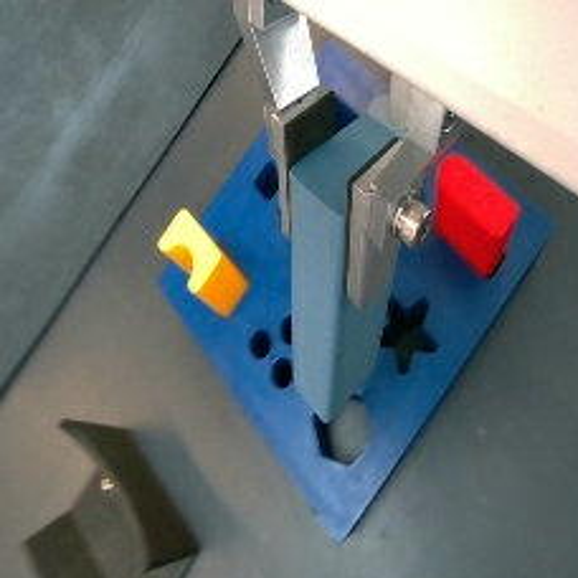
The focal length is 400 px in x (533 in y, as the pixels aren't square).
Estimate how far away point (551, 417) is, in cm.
29.8
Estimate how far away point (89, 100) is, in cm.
40.7
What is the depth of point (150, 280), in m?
0.413
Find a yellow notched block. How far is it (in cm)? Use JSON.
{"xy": [214, 277], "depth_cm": 28.6}
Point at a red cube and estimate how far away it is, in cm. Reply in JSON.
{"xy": [475, 214], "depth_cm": 24.1}
